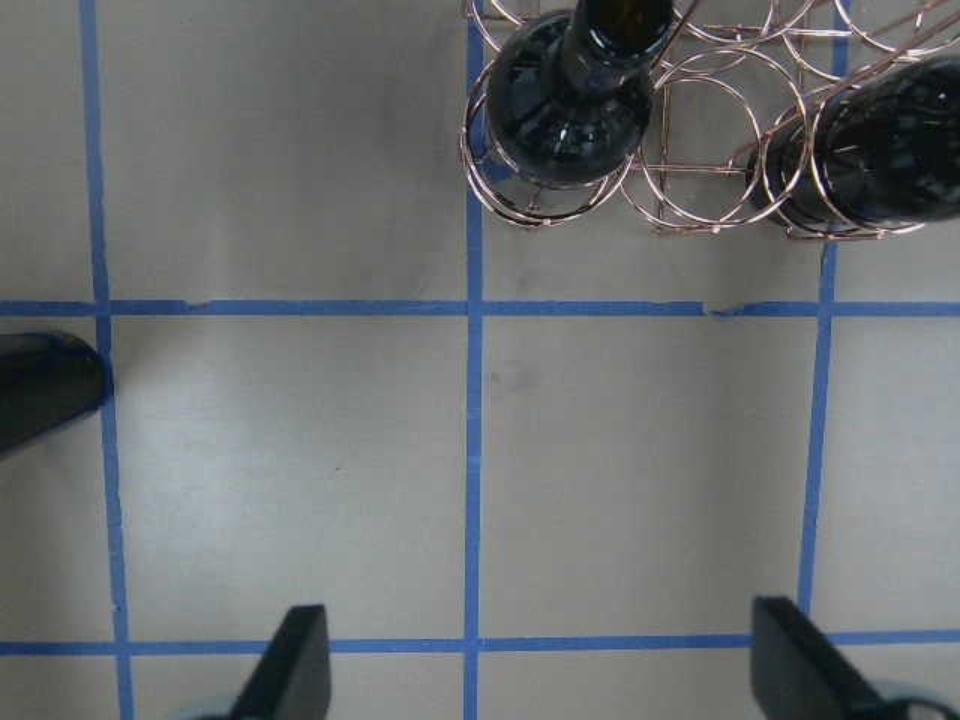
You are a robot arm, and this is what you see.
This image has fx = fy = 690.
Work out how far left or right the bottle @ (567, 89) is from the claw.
0.018 m to the right.
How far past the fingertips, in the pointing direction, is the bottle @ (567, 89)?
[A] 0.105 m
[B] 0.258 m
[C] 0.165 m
[A]
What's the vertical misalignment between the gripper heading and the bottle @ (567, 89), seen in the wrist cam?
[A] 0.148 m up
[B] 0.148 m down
[A]
